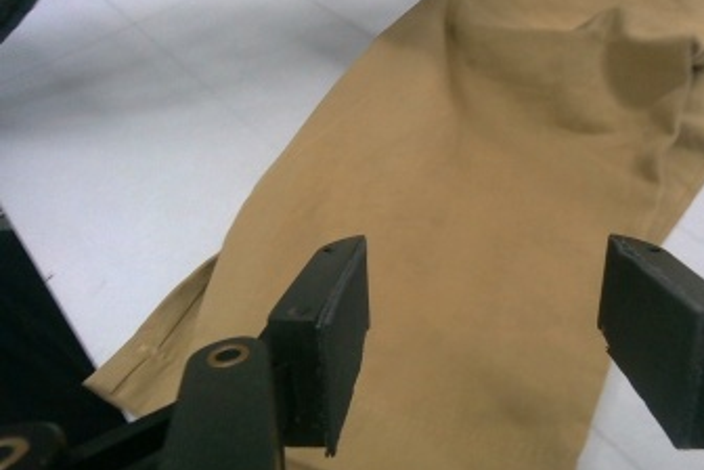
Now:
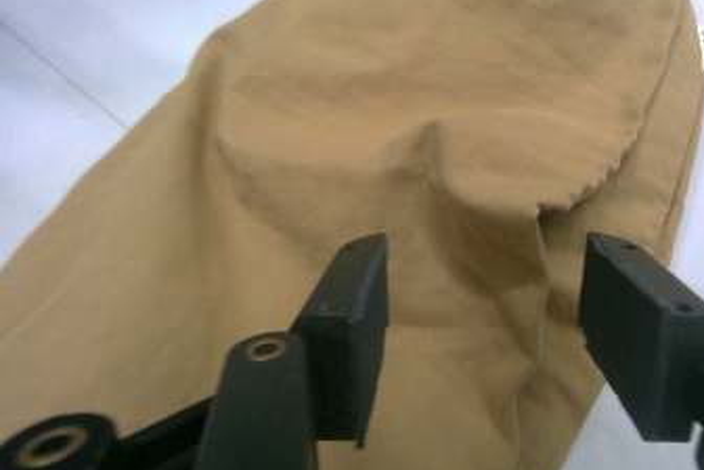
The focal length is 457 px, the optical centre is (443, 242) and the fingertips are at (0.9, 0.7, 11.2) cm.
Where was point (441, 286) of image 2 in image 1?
[608, 106]
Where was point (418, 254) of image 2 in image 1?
[595, 87]
